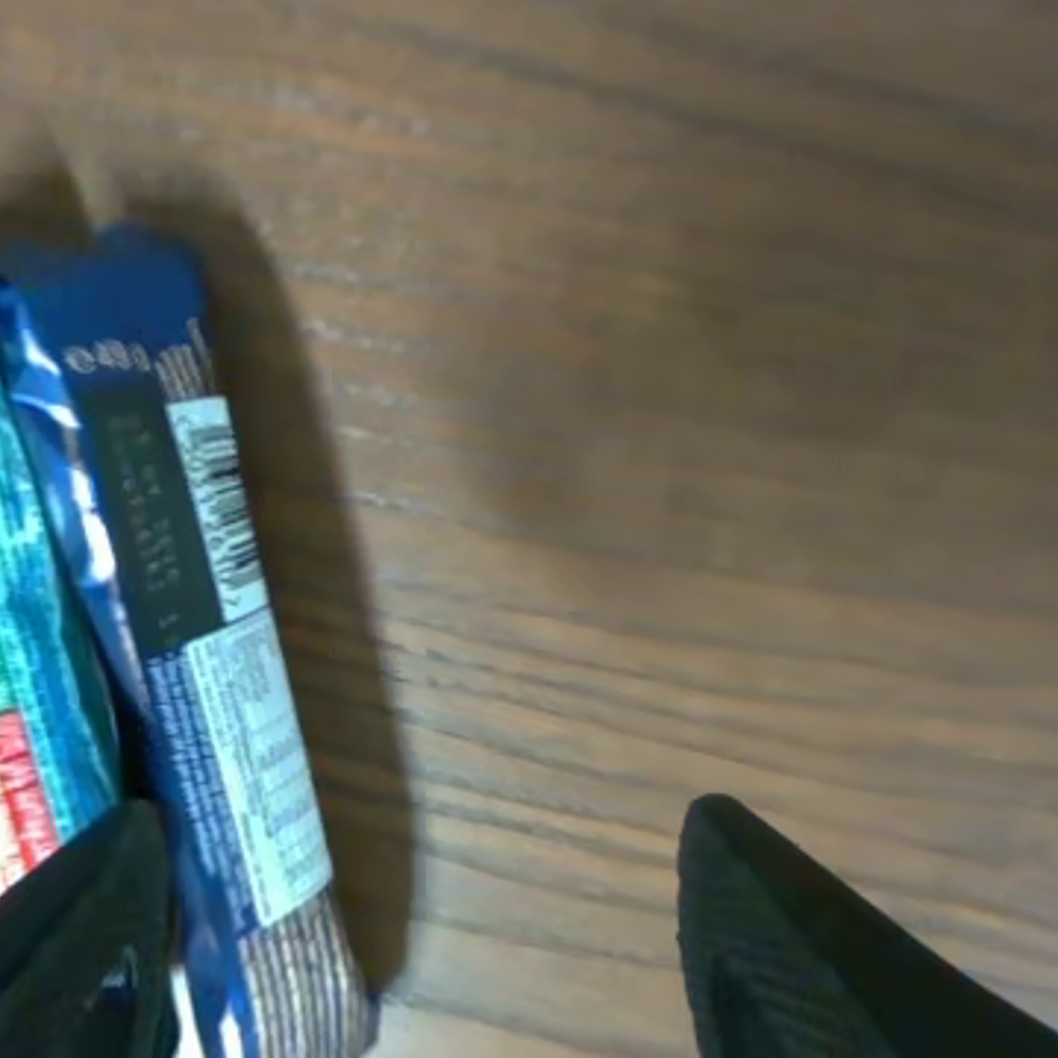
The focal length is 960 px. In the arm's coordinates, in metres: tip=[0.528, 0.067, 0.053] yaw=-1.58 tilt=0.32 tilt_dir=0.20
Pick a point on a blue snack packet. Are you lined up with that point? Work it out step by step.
Blue snack packet: at (89, 321)
Going straight down, the gripper lands at: (438, 694)
Gap right in the picture ~ -0.046 m
Gap up in the picture ~ 0.057 m
Picture right, in the arm's axes = (cos(yaw), sin(yaw)) = (cos(-1.58), sin(-1.58)) = (-0.009, -1.000)
Picture up, in the arm's axes = (-sin(yaw), cos(yaw)) = (1.000, -0.009)
Move = gap right * picture right + gap up * picture up = -0.046 * (-0.009, -1.000) + 0.057 * (1.000, -0.009) = (0.057, 0.045) m
New position = tip + move = (0.528, 0.067) + (0.057, 0.045) = (0.585, 0.112) m
Length of the move = sqrt(0.057**2 + 0.045**2) = 0.073 m
Lined up (within 0.02 m)? 0.073 >= 0.02, so no
